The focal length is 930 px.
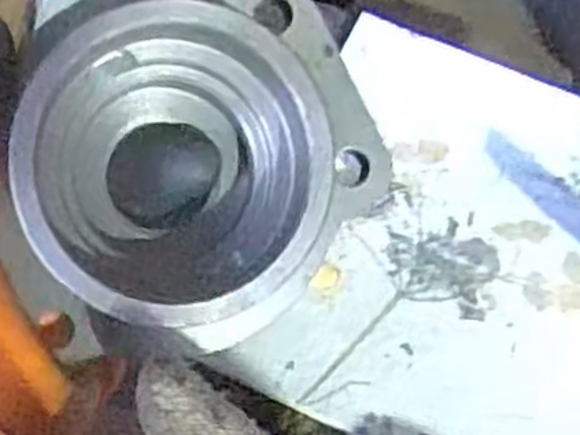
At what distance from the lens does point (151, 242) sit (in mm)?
267

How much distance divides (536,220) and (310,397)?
19.7 centimetres

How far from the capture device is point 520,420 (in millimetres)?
574

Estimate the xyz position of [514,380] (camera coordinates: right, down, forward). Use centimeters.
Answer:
(13.4, 10.1, 58.7)

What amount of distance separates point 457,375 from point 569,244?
0.121 meters

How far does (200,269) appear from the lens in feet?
0.869

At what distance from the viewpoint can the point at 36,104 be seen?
237 mm

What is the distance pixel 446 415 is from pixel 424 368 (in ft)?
0.102

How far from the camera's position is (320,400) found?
0.559m

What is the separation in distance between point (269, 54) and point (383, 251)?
1.239 feet

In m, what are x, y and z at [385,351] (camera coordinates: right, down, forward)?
(0.057, 0.084, 0.581)

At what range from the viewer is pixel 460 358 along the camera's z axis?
586 millimetres

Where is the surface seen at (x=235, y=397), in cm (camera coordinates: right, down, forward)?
(-3.3, 10.8, 55.2)

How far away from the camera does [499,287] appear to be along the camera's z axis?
0.617 metres

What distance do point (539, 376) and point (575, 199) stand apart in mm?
131

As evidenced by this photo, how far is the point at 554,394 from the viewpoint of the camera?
588 millimetres

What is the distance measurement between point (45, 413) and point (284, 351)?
33.7 centimetres

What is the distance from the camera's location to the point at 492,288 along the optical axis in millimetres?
615
